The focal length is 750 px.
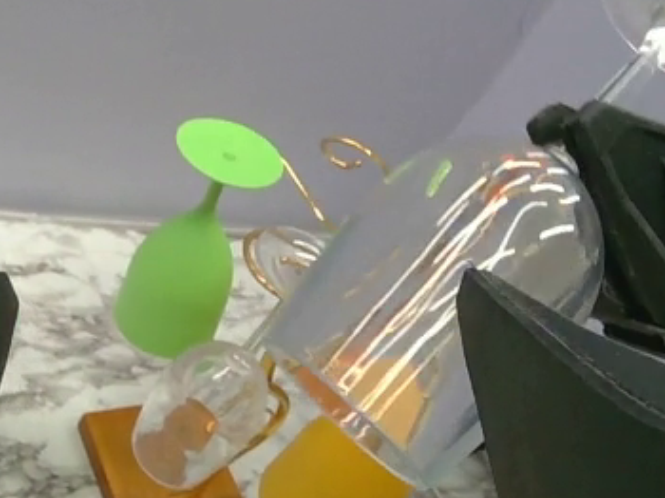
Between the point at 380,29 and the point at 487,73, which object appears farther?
the point at 487,73

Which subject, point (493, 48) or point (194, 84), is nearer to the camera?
point (194, 84)

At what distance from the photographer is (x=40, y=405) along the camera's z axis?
66.7cm

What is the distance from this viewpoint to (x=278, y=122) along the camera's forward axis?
36.80 inches

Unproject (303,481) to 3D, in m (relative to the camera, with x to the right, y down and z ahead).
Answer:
(-0.019, 0.143, 0.470)

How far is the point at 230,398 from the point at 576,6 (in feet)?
2.487

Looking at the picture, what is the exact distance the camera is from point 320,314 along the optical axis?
195mm

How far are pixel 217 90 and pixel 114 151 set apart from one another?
0.452 ft

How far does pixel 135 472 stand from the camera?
647 millimetres

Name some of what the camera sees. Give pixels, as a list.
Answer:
- green glass (175, 284)
- yellow glass (331, 495)
- small clear glass (198, 417)

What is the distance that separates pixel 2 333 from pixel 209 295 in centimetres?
40.5

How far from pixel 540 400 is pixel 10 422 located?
625 millimetres

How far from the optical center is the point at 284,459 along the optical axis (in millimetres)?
488

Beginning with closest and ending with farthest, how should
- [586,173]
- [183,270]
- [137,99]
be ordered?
[586,173]
[183,270]
[137,99]

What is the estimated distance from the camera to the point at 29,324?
72.5 centimetres

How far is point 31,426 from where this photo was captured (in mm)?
645

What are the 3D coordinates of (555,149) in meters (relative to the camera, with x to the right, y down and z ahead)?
(0.066, -0.030, 0.225)

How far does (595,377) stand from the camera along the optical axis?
0.095 metres
